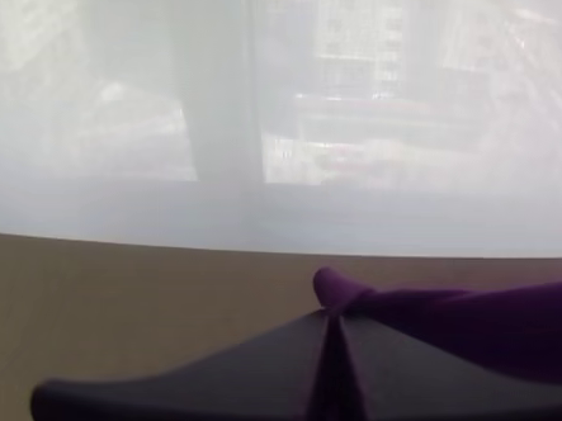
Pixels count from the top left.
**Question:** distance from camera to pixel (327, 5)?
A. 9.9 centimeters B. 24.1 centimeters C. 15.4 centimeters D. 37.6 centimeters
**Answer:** D.

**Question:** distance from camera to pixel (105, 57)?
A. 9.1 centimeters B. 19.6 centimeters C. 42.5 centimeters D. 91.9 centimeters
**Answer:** C.

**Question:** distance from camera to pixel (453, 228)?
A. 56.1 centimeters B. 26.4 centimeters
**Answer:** A.

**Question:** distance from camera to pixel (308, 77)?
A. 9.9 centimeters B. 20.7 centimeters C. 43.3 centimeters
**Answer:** C.

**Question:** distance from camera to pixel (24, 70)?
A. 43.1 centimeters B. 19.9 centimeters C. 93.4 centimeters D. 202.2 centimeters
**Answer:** A.

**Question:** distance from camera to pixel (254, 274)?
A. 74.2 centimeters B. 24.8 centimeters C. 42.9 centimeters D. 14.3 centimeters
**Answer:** B.

